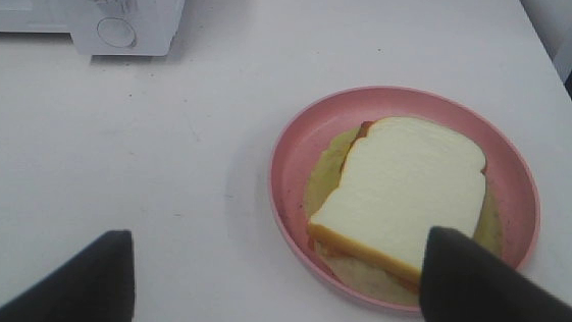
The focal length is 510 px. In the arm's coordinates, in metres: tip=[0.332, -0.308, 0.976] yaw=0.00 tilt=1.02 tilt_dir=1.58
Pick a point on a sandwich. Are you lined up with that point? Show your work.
Sandwich: pixel (401, 195)
Spot straight below the gripper: below the picture
Offset right in the picture ≈ 0.092 m
Offset up in the picture ≈ 0.138 m
Picture right, in the arm's axes = (cos(yaw), sin(yaw)) = (cos(0.00), sin(0.00)) = (1.000, 0.000)
Picture up, in the arm's axes = (-sin(yaw), cos(yaw)) = (0.000, 1.000)
Move = offset right · picture right + offset up · picture up = 0.092 · (1.000, 0.000) + 0.138 · (0.000, 1.000) = (0.092, 0.138) m
Goal = tip + move = (0.332, -0.308) + (0.092, 0.138) = (0.424, -0.170) m
Distance to move = √(0.092² + 0.138²) = 0.166 m
Lined up (within 0.02 m)? 0.166 ≥ 0.02, so no
